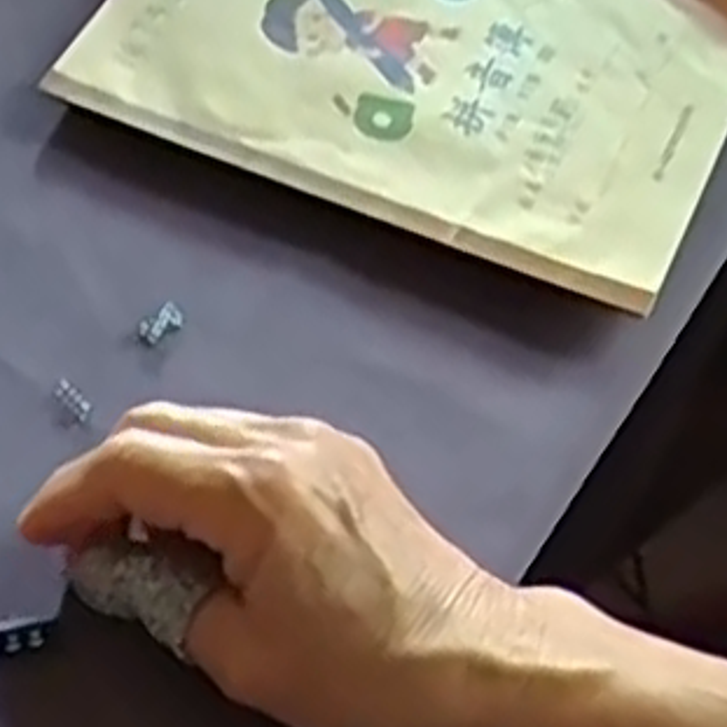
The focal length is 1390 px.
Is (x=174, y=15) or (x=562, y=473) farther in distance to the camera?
(x=174, y=15)

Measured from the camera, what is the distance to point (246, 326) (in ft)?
1.409

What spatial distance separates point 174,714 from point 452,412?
0.132m

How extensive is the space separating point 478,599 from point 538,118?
0.194 metres

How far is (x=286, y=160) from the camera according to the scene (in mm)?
449

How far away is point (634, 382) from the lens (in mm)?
420

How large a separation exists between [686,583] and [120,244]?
0.453 metres

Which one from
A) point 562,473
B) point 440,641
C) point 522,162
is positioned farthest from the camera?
point 522,162

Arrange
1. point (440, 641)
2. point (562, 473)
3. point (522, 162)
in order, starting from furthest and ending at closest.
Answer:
point (522, 162) → point (562, 473) → point (440, 641)

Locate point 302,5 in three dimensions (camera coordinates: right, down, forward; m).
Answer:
(-0.021, -0.123, 0.492)

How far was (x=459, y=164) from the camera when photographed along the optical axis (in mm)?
455

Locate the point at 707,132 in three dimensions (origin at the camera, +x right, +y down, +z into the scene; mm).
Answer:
(111, -74, 467)

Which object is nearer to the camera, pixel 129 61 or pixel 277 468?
pixel 277 468

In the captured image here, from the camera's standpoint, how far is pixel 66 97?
46.2 centimetres

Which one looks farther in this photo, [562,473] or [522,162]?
[522,162]

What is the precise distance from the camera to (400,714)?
0.323 metres

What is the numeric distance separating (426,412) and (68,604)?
0.122m

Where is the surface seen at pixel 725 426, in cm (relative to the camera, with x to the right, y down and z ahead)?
(18.1, 3.2, 71.0)

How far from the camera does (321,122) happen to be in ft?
1.512

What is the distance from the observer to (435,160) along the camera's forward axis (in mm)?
453

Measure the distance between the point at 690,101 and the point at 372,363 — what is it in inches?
5.65

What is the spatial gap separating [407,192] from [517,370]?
6.7 centimetres

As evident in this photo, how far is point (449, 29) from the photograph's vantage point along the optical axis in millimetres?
492
